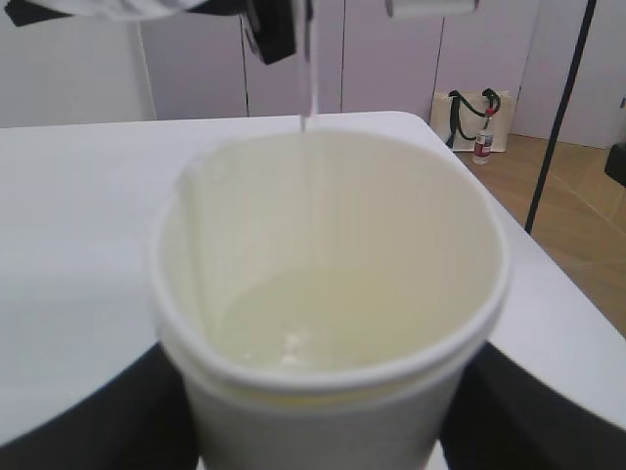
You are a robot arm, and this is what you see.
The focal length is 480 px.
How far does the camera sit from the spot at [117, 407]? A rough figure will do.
77 mm
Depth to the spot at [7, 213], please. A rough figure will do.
322 mm
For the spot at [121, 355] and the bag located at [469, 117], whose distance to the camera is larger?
The bag located at [469, 117]
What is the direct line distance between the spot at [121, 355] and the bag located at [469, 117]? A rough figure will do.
2191 mm
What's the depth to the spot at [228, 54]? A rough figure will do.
1923 mm
